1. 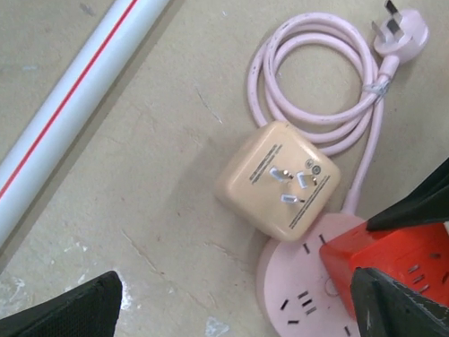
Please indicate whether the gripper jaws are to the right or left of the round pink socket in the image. left
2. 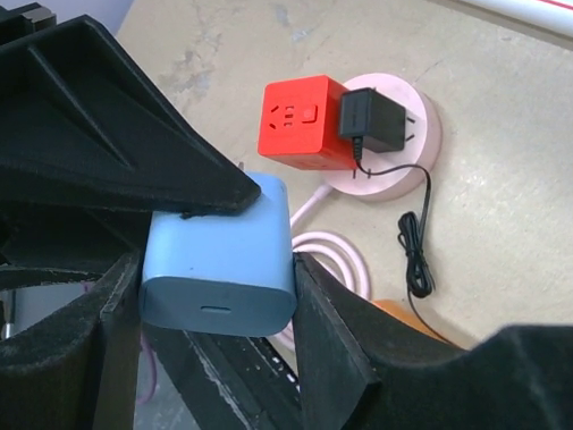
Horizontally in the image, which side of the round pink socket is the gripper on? left
